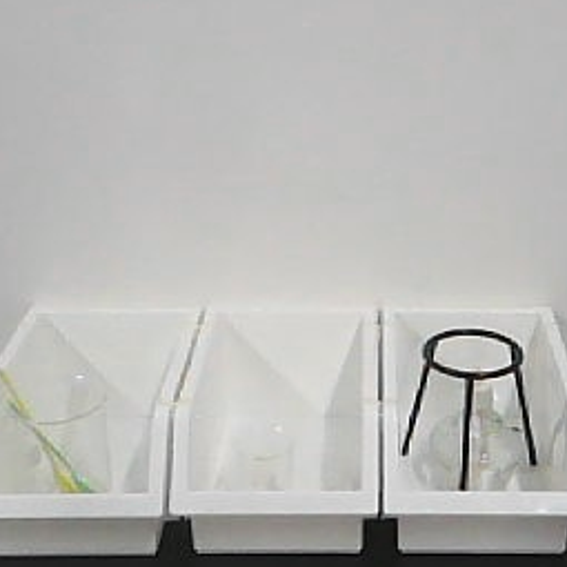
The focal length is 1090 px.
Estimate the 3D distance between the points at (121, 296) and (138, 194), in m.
0.100
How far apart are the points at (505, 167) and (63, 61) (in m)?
0.379
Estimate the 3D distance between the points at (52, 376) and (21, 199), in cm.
16.3
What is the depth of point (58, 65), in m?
0.901
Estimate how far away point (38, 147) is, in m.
0.927
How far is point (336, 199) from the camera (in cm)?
94.9
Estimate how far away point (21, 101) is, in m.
0.918
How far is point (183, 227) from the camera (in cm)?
95.5
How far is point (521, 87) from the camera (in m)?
0.911
